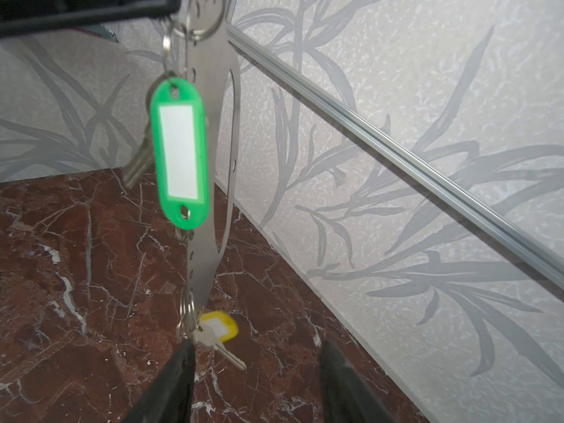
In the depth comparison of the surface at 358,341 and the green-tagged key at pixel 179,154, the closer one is the green-tagged key at pixel 179,154.
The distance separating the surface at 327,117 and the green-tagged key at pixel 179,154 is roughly 56.1 cm.
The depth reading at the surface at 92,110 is 56.0 cm.
